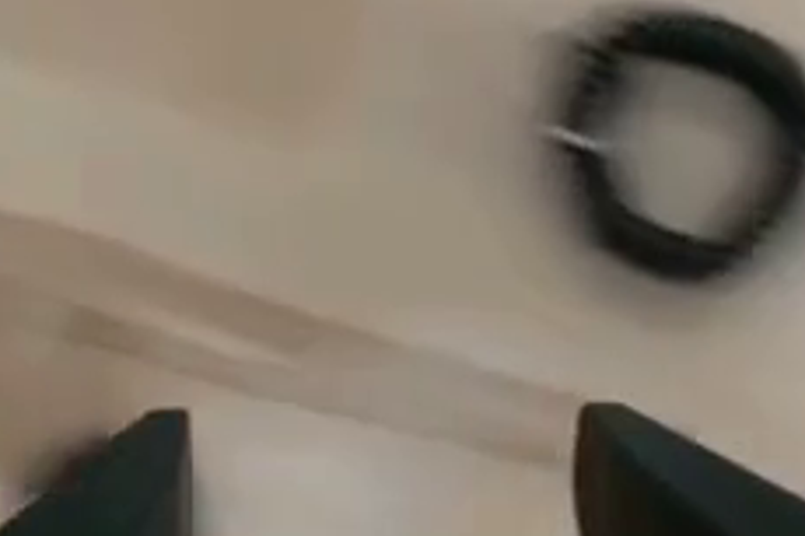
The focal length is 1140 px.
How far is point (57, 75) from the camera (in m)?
0.239
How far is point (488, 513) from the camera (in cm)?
23.1
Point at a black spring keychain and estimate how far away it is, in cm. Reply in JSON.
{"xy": [705, 47], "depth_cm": 21.5}
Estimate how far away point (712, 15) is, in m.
0.214
